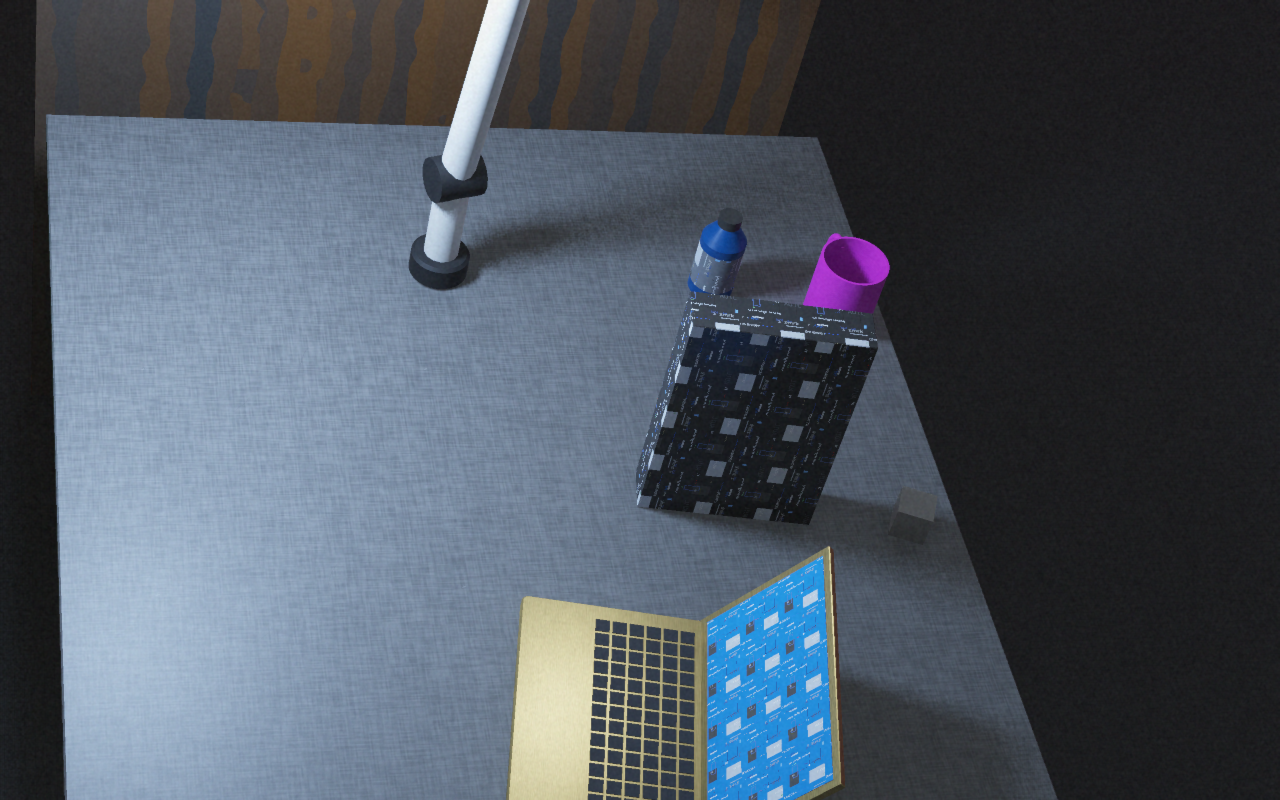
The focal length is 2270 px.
the laptop at pixel <682, 698> camera distance: 2.4 m
the box at pixel <753, 407> z-depth: 2.5 m
farther-by the mug at pixel <848, 275> vs the point at <313, 784>: 0.6 m
